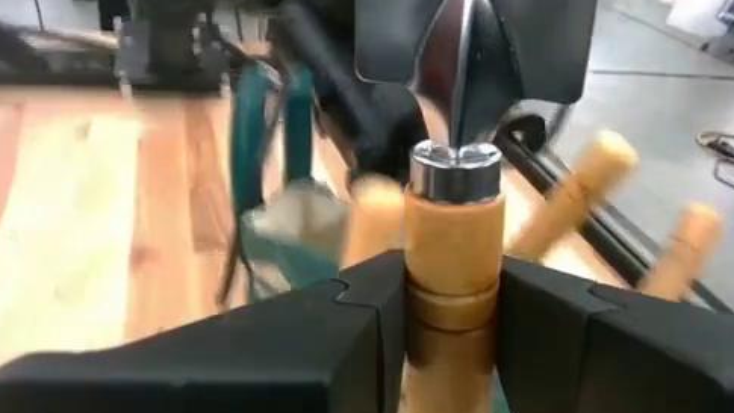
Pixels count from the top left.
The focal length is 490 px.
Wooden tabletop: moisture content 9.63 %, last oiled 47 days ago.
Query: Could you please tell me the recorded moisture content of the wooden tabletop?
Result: 9.63 %
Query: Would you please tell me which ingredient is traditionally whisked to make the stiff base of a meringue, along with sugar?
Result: Egg whites
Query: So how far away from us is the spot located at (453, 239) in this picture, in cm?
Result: 8.3 centimeters
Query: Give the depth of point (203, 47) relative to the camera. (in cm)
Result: 59.8 centimeters
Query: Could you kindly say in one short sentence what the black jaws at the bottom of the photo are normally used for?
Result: They are normally used for gripping and holding objects.
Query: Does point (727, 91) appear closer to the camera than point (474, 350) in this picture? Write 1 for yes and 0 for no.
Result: 0
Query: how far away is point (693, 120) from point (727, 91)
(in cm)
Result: 104.9 centimeters
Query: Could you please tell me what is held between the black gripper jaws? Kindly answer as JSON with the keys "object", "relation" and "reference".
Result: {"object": "wooden handle", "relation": "between", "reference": "black gripper jaws"}
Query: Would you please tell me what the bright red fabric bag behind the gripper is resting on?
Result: The fabric bag is actually teal green rather than red, and it appears to be resting on the wooden tabletop.
